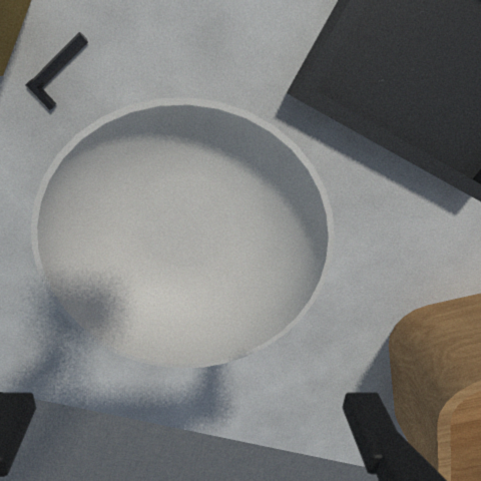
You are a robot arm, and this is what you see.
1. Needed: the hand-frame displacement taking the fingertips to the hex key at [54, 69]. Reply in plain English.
The displacement from the fingertips to the hex key at [54, 69] in the end-effector frame is 6.8 cm left, 9.0 cm up and 12.7 cm forward.
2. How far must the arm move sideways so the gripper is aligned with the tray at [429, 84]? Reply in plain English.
The lateral move that lines the hand up with the tray at [429, 84] is 12.4 cm right.
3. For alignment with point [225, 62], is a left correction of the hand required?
no
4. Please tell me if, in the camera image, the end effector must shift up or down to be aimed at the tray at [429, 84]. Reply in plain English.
In the wrist camera frame, the gripper points at the tray at [429, 84] by going up.
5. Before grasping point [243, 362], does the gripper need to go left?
no
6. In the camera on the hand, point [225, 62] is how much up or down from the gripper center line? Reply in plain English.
In the gripper frame, the vertical correction needed to align with point [225, 62] is 9.3 cm up.
